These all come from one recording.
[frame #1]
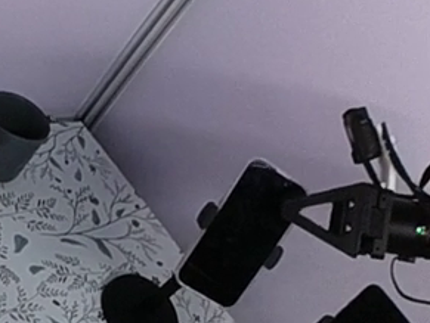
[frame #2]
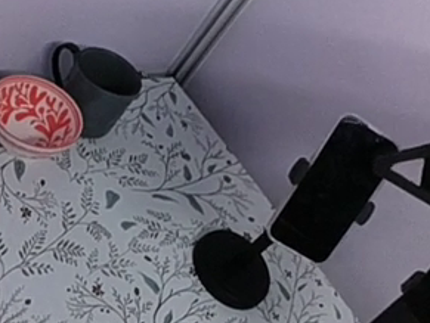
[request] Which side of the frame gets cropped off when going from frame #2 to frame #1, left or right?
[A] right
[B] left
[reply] B
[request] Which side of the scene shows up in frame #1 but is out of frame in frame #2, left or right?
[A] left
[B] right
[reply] B
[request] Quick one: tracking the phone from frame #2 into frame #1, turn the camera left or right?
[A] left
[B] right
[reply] A
